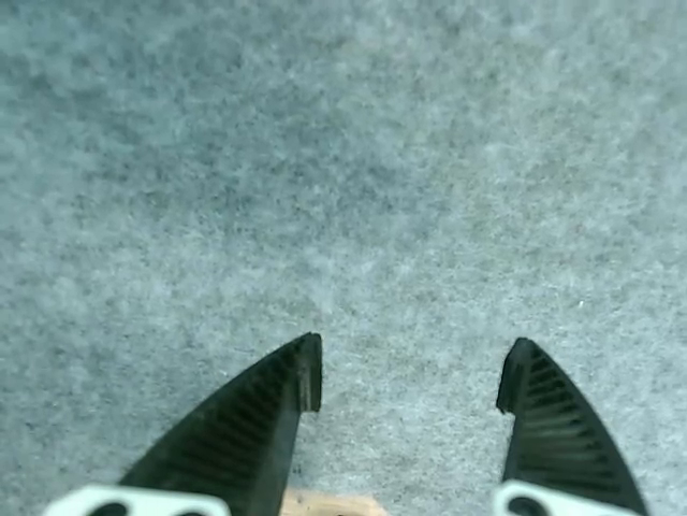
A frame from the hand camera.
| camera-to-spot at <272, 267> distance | 15 centimeters |
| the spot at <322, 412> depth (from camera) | 17 centimeters |
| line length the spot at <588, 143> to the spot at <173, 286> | 13 centimeters |
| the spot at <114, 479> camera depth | 18 centimeters |
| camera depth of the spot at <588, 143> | 14 centimeters |
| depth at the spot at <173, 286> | 15 centimeters |
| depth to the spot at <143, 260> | 15 centimeters |
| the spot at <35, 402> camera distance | 17 centimeters |
